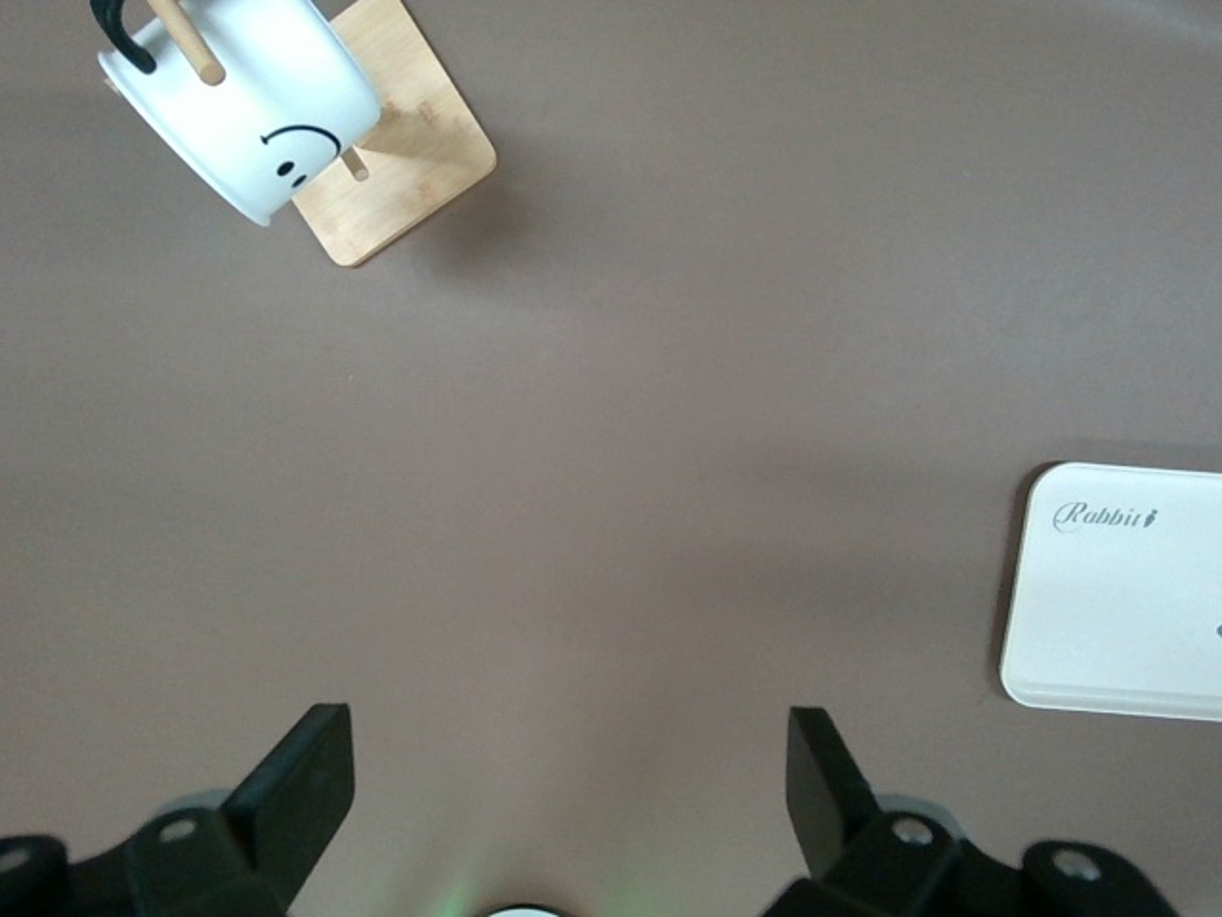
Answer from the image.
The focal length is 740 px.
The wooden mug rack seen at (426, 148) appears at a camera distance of 595mm.
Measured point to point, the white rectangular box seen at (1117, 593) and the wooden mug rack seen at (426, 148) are 699mm apart.
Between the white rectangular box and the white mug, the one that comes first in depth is the white mug.
